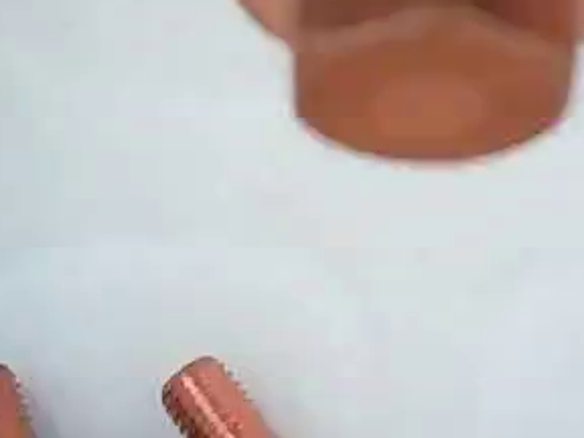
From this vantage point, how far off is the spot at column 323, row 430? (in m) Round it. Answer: The spot at column 323, row 430 sits about 0.28 meters away.
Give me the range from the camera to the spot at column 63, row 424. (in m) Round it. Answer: Its depth is about 0.27 meters.
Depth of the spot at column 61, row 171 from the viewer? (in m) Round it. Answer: Somewhere near 0.26 meters.
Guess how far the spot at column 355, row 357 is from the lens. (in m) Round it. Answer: 0.28 meters or so.
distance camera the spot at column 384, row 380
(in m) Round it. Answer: Its depth is about 0.28 meters.
